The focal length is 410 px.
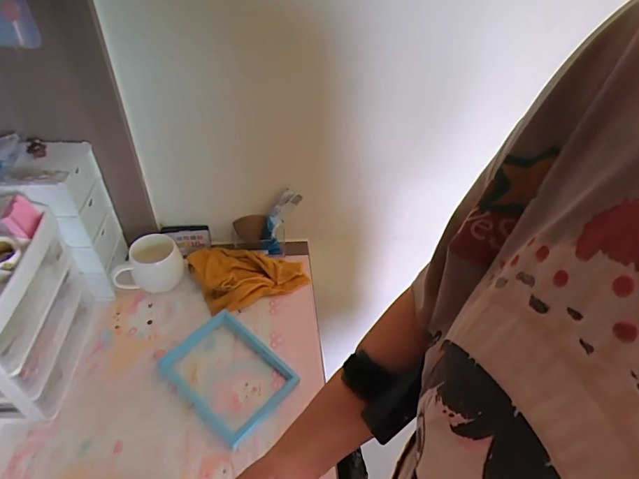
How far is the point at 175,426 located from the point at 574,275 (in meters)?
0.563

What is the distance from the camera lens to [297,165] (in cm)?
85.3

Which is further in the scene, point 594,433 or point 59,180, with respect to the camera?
point 59,180

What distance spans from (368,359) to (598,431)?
278 mm

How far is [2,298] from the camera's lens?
0.489 m

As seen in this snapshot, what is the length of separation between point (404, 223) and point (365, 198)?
150 mm

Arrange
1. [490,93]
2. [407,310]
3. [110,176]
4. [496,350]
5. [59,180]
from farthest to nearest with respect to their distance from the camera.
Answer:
[490,93], [110,176], [59,180], [407,310], [496,350]

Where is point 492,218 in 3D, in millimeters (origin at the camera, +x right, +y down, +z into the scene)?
(117, -14, 278)

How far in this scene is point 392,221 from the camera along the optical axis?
3.232ft

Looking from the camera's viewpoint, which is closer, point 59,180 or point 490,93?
point 59,180

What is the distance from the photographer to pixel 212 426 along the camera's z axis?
1.922 ft

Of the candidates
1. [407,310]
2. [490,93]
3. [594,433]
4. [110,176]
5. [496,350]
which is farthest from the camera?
[490,93]

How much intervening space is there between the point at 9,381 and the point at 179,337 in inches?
9.79

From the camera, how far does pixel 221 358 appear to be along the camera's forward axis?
663 mm

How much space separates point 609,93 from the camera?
0.208 m

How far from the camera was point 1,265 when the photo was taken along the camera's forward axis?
51.2 cm

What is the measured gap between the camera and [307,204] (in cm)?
84.1

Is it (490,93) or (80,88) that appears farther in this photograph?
(490,93)

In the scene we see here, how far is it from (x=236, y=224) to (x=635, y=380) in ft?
2.467

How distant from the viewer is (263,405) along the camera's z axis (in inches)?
24.07

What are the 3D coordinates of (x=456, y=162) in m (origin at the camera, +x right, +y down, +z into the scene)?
(0.318, -0.179, 0.947)

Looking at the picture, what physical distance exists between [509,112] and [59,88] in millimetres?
864

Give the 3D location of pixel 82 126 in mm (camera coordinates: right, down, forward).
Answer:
(-375, -180, 649)
